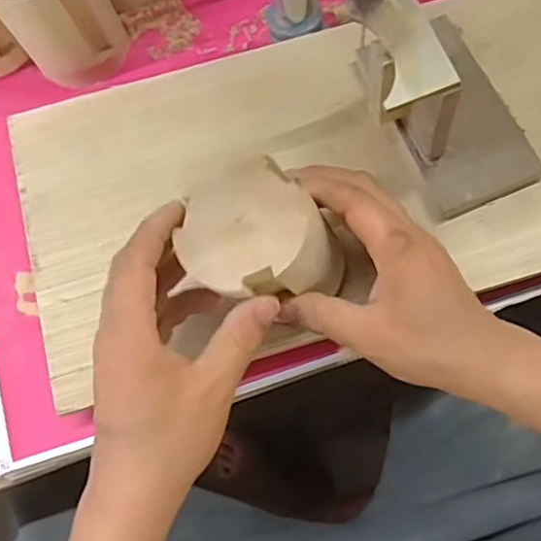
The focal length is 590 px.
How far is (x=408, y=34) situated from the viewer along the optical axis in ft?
1.176

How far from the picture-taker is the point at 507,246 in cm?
41.4

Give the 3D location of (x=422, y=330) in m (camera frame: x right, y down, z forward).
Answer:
(0.086, 0.034, 0.323)

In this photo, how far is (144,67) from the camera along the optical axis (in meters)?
0.537

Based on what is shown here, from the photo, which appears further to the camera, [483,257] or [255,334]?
[483,257]

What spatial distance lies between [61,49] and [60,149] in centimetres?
7.9

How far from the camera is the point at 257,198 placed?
331 mm

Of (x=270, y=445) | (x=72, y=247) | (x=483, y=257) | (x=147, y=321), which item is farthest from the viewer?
(x=270, y=445)

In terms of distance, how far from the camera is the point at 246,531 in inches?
20.09

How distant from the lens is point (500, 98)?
0.438 metres

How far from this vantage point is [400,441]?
1.772ft

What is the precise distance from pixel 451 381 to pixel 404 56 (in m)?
0.193

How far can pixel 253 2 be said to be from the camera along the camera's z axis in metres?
0.540

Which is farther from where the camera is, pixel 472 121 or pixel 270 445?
pixel 270 445

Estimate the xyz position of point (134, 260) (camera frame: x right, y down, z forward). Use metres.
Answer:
(-0.070, -0.004, 0.323)

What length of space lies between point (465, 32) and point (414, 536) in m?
0.417

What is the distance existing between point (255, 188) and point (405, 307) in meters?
0.106

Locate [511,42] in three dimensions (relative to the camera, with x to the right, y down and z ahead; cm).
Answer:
(18.6, -17.4, 45.0)

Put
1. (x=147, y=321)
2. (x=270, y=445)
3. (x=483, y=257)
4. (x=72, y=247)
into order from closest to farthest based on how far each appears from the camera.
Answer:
(x=147, y=321) < (x=483, y=257) < (x=72, y=247) < (x=270, y=445)

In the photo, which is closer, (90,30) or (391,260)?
(391,260)

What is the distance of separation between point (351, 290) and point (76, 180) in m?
0.227

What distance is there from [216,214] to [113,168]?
172 millimetres

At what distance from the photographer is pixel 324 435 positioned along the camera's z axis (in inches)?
41.53
